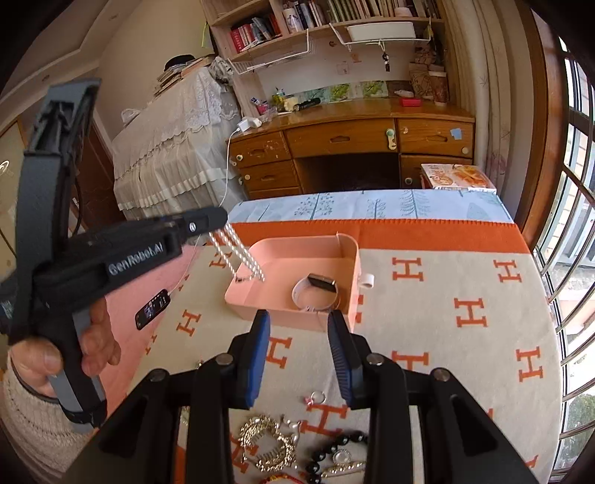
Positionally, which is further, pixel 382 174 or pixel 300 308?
pixel 382 174

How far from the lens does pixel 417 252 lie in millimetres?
318

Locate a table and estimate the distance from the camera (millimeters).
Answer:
(465, 268), 270 millimeters

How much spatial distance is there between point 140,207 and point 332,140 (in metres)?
1.646

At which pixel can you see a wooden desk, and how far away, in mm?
[353,141], 852 mm

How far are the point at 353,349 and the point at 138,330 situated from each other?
2.414 feet

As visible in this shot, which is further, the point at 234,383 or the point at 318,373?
the point at 318,373

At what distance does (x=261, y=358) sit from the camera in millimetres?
91

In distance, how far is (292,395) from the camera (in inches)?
9.03

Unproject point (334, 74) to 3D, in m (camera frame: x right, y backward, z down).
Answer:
(0.214, -1.029, -1.091)

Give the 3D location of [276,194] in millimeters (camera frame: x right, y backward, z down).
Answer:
(-117, -1213, -338)

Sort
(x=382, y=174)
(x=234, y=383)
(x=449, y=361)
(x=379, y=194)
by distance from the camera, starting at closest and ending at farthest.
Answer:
1. (x=234, y=383)
2. (x=449, y=361)
3. (x=379, y=194)
4. (x=382, y=174)

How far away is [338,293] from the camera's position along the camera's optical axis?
302mm

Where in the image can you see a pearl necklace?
[238,253]

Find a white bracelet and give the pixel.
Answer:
(316, 294)

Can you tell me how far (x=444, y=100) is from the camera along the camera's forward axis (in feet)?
2.261

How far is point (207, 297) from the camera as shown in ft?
1.249

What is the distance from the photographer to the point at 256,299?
34.5 cm

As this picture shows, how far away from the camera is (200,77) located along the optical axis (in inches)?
35.24

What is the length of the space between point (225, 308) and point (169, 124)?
1373 mm

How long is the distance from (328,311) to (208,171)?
3.688ft

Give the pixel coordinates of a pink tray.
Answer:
[349,257]
